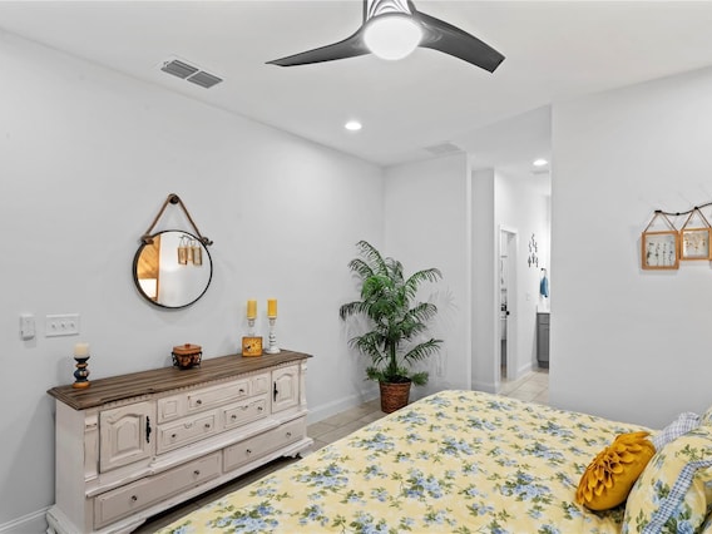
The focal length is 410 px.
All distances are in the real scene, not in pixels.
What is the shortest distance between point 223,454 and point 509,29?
3.08 meters

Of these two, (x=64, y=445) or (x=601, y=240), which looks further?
(x=601, y=240)

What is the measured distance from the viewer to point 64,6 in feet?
6.82

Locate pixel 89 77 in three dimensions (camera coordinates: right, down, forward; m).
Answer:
(-1.64, -1.17, 2.59)

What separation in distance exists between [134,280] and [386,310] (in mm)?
2368

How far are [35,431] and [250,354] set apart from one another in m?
1.36

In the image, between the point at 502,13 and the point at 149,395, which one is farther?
the point at 149,395

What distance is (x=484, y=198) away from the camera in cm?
506

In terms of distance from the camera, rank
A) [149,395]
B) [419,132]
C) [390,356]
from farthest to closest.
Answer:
1. [390,356]
2. [419,132]
3. [149,395]

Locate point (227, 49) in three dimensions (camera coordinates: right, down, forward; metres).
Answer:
(-0.75, -1.27, 2.42)

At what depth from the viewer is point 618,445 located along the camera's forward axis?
147 cm

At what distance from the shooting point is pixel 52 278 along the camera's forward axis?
2425mm

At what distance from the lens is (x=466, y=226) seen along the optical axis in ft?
14.3

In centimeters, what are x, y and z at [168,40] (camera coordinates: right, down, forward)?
(-105, -127, 235)

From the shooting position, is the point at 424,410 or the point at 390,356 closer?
the point at 424,410

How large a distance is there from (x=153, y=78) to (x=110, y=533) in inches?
108

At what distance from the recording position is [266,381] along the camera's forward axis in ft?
10.0

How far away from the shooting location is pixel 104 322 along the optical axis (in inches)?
104

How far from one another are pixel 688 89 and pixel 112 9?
11.1ft

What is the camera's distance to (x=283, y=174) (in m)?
3.79

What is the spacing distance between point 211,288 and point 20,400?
4.24 ft

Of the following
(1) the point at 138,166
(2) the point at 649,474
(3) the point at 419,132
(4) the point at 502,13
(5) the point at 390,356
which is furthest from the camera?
(5) the point at 390,356

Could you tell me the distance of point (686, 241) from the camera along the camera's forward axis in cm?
256
